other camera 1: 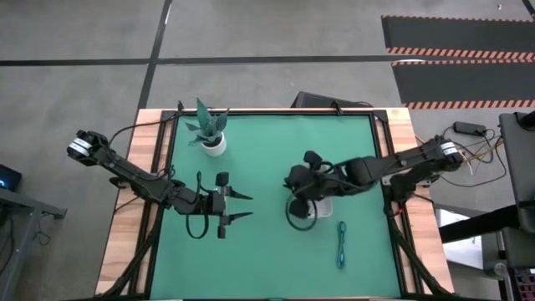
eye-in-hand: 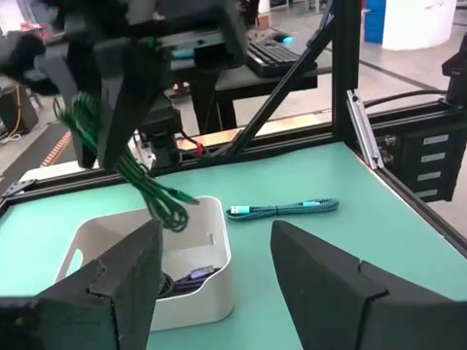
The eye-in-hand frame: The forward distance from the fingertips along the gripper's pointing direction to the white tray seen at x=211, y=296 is 18.5 cm.
